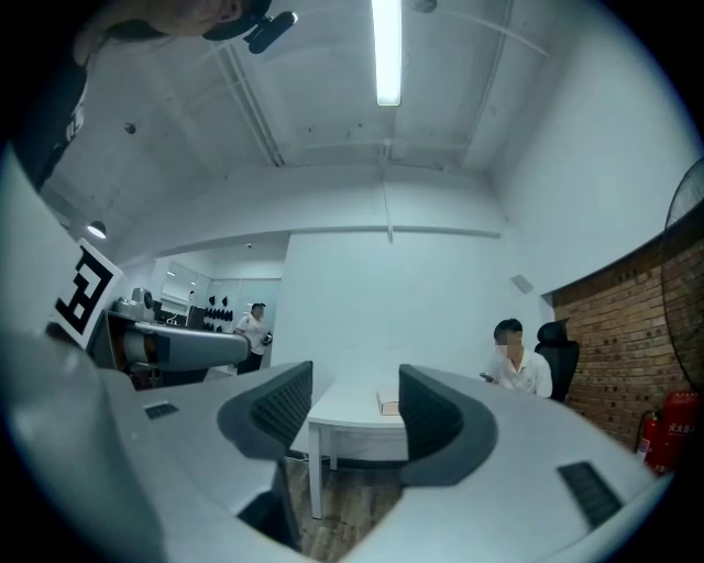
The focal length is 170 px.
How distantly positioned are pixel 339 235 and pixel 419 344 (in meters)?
1.24

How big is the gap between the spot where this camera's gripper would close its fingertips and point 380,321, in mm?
1245

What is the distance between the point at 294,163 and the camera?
206.9cm

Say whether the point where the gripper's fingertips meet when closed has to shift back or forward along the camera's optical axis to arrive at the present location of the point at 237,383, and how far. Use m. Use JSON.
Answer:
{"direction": "back", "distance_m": 0.049}

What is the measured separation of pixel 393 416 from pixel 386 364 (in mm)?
593

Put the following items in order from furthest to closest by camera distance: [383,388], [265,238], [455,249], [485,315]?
1. [265,238]
2. [455,249]
3. [485,315]
4. [383,388]

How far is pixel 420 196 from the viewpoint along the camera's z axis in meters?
1.67

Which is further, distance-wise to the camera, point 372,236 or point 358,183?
point 358,183

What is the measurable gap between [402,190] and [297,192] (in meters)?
1.25

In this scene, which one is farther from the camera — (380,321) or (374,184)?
(374,184)

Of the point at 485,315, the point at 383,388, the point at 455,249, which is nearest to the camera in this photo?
the point at 383,388

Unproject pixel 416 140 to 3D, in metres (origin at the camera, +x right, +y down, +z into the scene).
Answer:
(0.728, -1.662, 1.516)

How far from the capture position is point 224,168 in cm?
215.4

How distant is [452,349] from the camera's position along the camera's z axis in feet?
3.85

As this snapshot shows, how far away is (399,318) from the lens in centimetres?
130.2

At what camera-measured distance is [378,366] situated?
3.886 ft

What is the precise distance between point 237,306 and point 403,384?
4.36m

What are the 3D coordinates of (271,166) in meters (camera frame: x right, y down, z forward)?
(-1.298, -1.818, 2.129)

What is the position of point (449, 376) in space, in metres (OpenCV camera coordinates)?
(0.051, 0.051, 0.075)

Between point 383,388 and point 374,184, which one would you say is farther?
point 374,184

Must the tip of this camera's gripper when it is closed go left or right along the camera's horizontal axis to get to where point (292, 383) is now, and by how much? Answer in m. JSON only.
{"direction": "left", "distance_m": 0.026}

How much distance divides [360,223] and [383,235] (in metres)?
0.26

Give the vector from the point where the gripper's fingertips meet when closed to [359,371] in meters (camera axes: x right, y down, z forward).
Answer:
(0.047, 0.630, 1.078)

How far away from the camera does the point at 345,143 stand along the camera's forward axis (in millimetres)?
1766

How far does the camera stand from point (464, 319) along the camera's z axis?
4.094 feet

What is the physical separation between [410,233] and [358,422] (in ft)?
5.14

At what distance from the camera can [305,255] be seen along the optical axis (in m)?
1.57
